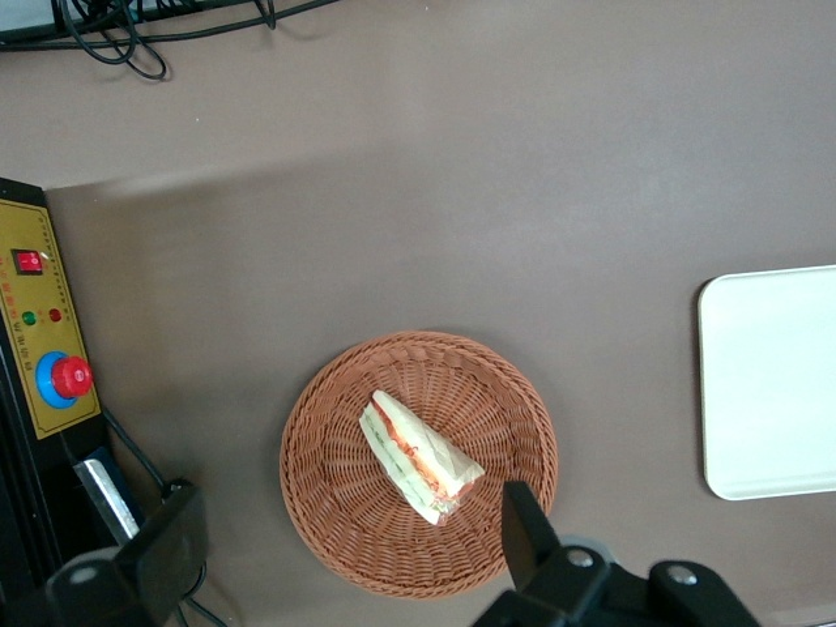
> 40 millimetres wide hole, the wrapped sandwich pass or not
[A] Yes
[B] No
B
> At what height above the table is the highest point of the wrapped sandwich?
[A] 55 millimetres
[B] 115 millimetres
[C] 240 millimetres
B
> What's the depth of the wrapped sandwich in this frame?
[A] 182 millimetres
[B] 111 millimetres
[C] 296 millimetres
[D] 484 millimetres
D
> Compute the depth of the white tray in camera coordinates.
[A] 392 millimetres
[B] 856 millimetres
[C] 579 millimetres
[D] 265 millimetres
C
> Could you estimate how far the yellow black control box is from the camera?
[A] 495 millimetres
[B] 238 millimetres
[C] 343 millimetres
A
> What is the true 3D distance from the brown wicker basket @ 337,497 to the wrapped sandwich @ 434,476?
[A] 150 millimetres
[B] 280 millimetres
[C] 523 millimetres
A
